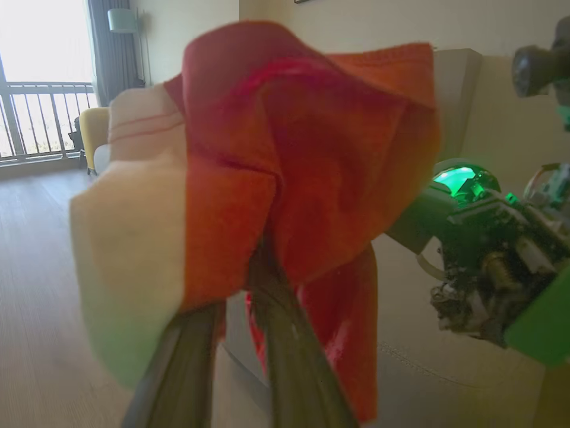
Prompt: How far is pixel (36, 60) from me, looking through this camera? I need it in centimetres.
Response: around 244.3 cm

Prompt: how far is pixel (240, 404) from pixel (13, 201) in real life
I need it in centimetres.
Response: around 221.8 cm

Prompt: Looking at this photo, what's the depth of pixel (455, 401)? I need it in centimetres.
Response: around 36.5 cm

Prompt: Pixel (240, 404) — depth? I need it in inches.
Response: around 26.2 in

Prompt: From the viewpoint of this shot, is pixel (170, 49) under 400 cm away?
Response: yes

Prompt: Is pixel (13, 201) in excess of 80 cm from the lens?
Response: yes

